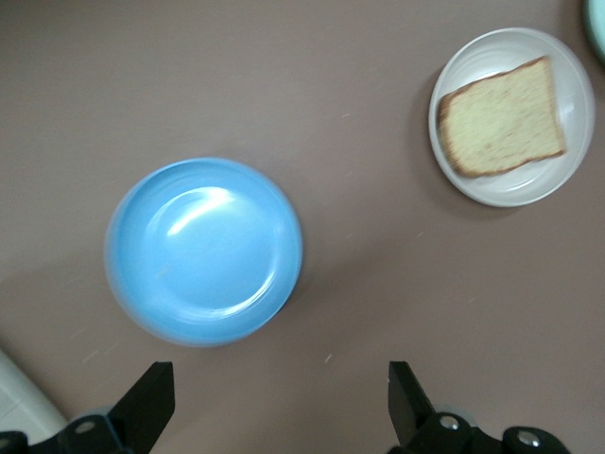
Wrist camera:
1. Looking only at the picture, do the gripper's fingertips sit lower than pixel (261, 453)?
No.
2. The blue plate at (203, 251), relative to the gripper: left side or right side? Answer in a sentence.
With the gripper as reference, the blue plate at (203, 251) sits to the left.
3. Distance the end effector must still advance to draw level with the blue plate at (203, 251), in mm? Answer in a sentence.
The gripper's remaining advance to be level with the blue plate at (203, 251) is 245 mm.
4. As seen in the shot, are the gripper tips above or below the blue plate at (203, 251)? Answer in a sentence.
The gripper tips appear below the blue plate at (203, 251) in the shot.
